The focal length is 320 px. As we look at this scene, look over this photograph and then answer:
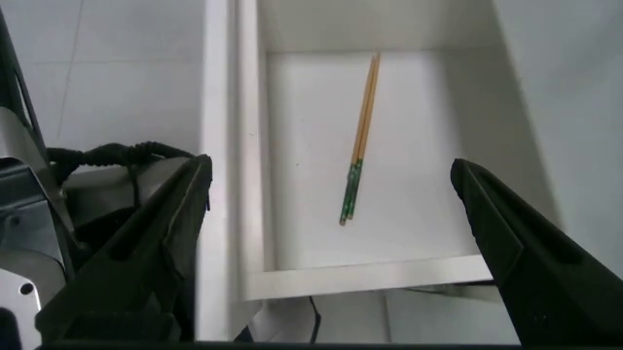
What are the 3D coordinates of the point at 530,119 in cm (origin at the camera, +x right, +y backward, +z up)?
(14.2, -20.2, 3.6)

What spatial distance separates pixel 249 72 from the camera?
0.282 m

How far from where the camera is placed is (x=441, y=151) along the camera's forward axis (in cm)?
40.3

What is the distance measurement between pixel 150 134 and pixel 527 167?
78.6 cm

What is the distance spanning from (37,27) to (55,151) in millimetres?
653

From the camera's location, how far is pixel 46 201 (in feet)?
0.918

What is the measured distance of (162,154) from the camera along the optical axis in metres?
0.583

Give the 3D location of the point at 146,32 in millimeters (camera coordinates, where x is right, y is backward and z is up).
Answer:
(-453, -878, 398)

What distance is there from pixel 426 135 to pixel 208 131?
29.1 centimetres

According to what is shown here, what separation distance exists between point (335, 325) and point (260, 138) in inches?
20.10

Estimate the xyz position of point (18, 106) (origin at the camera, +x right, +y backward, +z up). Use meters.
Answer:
(-0.258, -0.280, 0.061)

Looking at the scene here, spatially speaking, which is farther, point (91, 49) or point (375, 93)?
point (91, 49)

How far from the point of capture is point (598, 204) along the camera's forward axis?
0.523 feet

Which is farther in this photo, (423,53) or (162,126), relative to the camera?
(162,126)

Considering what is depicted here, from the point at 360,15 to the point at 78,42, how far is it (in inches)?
34.32

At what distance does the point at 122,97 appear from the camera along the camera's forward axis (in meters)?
0.822

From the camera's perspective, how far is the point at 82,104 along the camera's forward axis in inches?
32.28

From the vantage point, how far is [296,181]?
0.386 metres

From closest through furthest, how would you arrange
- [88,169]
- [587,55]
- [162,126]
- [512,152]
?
1. [587,55]
2. [512,152]
3. [88,169]
4. [162,126]

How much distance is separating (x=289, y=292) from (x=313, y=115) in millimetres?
241

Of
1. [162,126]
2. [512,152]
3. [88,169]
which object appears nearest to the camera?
[512,152]

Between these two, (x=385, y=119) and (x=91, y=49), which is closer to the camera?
(x=385, y=119)

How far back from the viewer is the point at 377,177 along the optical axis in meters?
0.387
